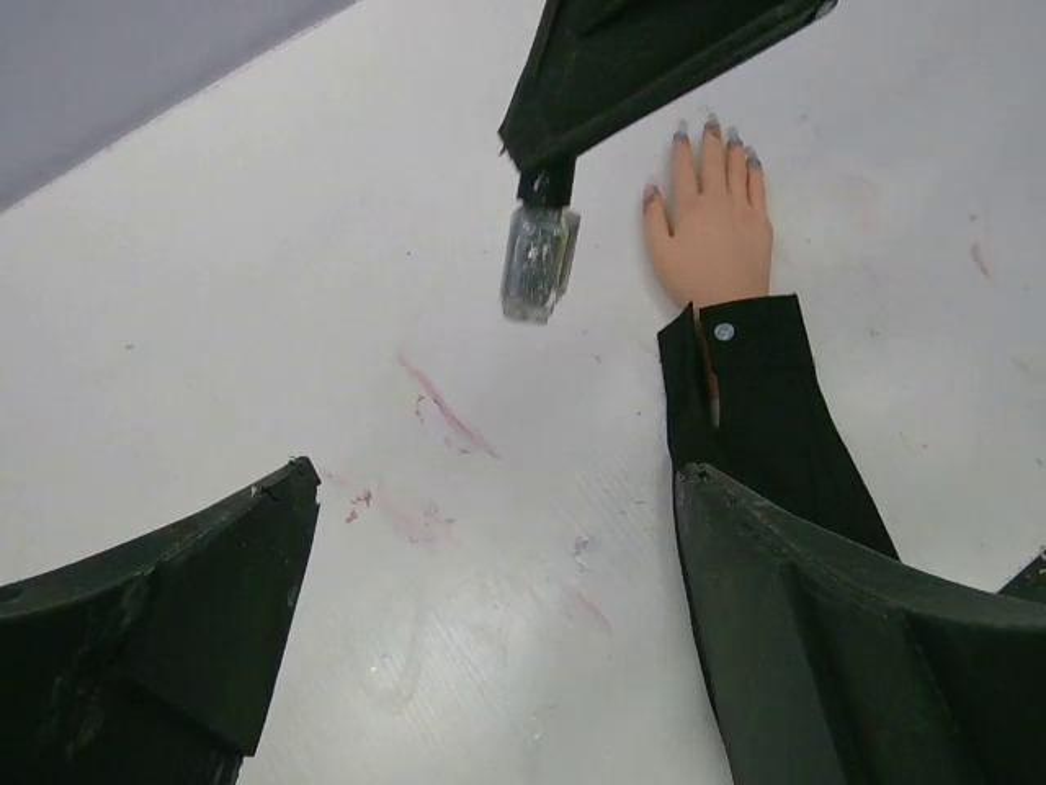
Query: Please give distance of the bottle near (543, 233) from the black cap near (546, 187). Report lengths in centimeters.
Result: 1.3 centimeters
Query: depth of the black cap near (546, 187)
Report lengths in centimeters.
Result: 17.7 centimeters
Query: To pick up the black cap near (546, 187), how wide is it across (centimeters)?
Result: 1.4 centimeters
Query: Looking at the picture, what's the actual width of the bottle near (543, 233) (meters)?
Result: 0.018 meters
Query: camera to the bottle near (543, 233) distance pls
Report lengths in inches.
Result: 7.2 inches
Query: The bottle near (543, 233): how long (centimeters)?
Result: 4.6 centimeters
